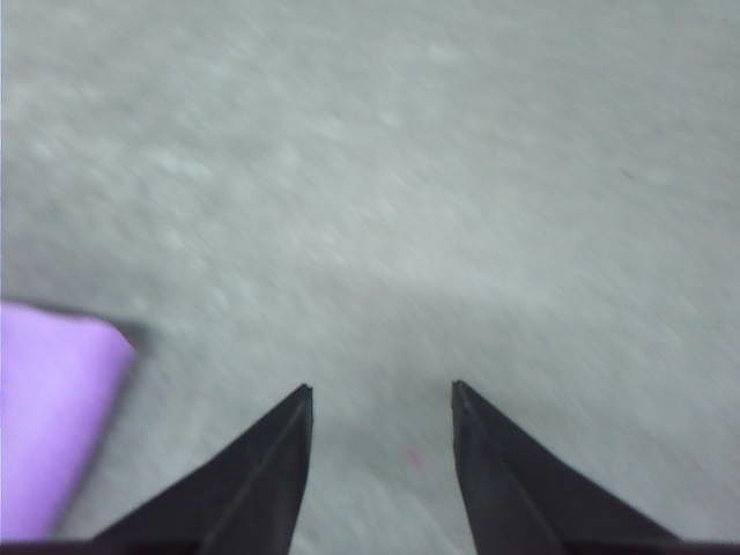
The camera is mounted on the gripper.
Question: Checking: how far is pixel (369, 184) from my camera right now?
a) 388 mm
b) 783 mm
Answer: a) 388 mm

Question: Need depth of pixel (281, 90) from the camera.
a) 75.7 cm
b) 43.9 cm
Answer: b) 43.9 cm

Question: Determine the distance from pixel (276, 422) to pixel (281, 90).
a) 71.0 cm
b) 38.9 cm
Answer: b) 38.9 cm

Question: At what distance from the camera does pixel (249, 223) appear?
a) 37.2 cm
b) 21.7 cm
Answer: a) 37.2 cm

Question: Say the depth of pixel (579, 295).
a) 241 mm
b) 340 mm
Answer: b) 340 mm

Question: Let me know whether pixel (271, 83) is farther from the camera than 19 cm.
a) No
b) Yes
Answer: b) Yes

